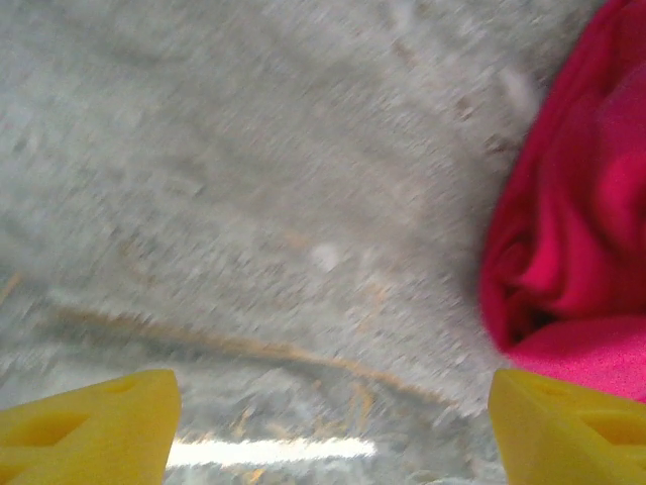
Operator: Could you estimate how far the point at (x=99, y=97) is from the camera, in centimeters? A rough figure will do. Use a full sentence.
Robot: The point at (x=99, y=97) lies at roughly 11 cm from the camera.
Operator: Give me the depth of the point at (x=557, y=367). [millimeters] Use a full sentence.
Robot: The point at (x=557, y=367) lies at roughly 132 mm from the camera.
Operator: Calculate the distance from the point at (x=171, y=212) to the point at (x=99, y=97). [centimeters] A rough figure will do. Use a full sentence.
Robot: The straight-line distance between the point at (x=171, y=212) and the point at (x=99, y=97) is 4 cm.
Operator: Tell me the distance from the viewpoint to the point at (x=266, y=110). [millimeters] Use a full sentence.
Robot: The distance between the lens and the point at (x=266, y=110) is 131 mm.
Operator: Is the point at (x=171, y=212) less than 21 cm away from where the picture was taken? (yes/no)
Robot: yes
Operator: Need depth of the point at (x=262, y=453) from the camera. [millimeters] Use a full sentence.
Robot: In camera coordinates, the point at (x=262, y=453) has a depth of 144 mm.
